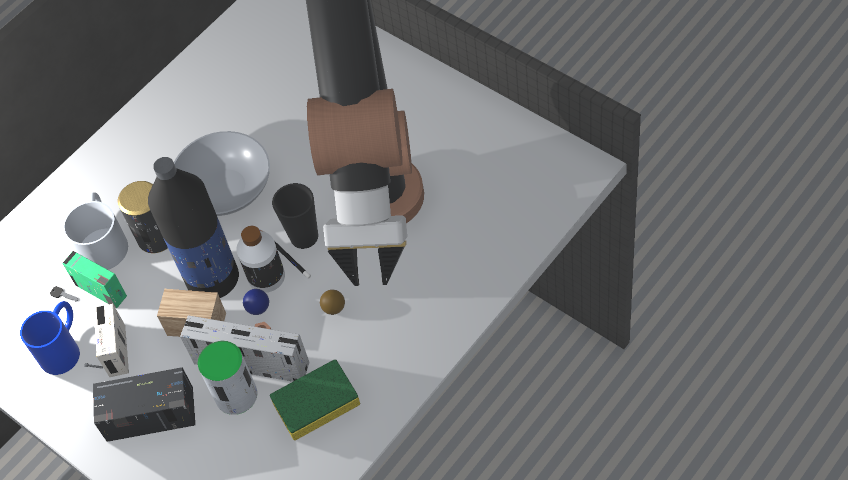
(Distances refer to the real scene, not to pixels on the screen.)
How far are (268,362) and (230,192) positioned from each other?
0.370 m

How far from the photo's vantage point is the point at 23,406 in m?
2.183

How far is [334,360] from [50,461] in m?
0.972

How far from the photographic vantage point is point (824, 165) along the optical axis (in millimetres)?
3038

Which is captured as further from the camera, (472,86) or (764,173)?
(764,173)

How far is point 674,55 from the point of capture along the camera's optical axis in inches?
127.66

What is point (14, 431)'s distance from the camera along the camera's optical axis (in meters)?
2.873

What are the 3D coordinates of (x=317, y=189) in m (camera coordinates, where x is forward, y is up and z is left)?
(2.351, 0.085, 0.178)

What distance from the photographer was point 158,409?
2.080 metres

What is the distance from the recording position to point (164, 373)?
2.112 m

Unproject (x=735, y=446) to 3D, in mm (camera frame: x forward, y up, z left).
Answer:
(2709, -398, -601)

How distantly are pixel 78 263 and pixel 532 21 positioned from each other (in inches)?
58.31

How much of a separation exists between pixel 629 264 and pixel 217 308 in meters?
0.803

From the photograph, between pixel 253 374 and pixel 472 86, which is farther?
pixel 472 86

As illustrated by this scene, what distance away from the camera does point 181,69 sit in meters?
2.525

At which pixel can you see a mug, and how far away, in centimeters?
(51, 339), 223.3 centimeters

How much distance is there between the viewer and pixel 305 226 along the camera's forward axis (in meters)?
2.229

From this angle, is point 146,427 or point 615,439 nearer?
point 146,427
